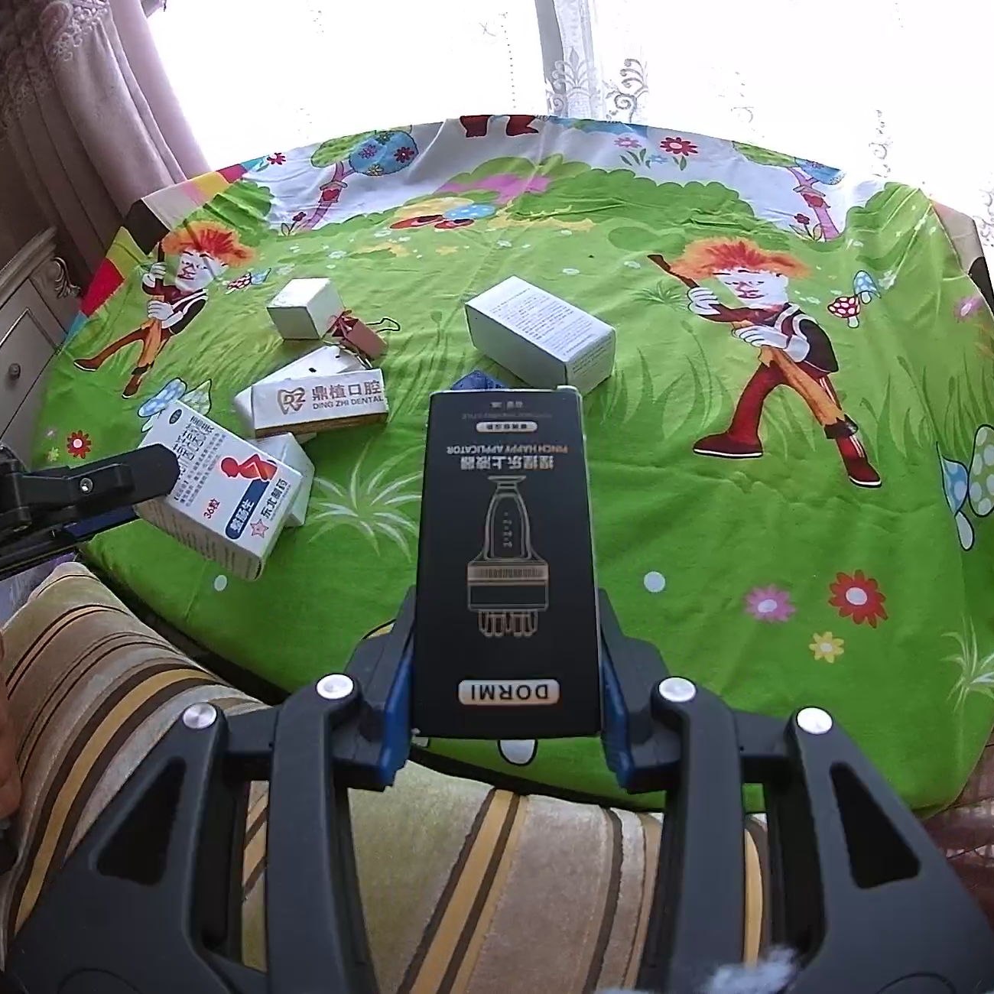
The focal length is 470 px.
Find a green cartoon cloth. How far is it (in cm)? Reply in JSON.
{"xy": [805, 436], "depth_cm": 23.4}
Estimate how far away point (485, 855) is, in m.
0.11
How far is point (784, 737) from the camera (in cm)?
6.4
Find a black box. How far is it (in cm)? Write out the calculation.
Pixel: (508, 612)
Opposite edges: (418, 563), (592, 563)
Apparent span = 592 - 418 = 174 px
True span: about 3.7 cm
Distance = focal length * true span / apparent span = 470 * 3.7 / 174 = 10.0 cm
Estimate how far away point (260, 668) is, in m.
0.20
